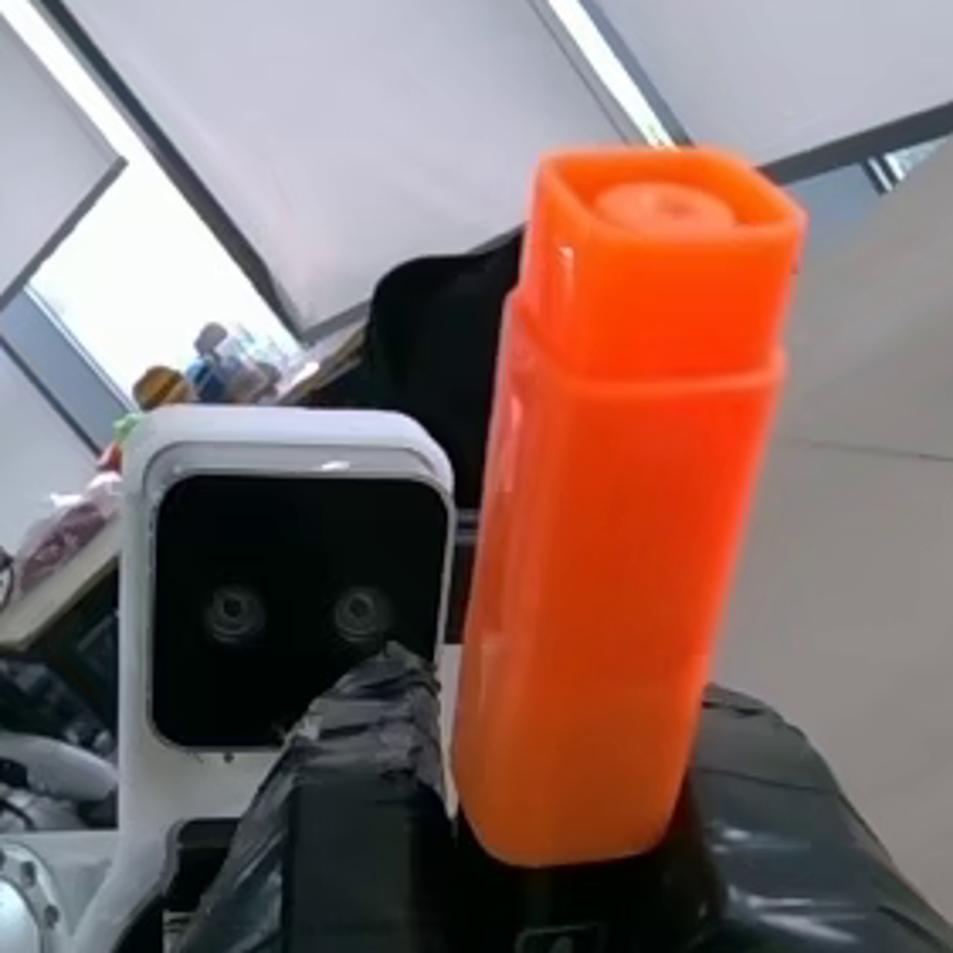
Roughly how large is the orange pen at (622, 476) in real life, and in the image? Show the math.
True span ≈ 3.5 cm
Endpoints: (558, 862), (677, 149)
Apparent span = √((677 − 558)² + (862 − 149)²) = 723 px
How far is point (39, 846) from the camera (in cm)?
27.7
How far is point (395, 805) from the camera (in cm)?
7.1
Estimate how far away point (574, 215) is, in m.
0.057
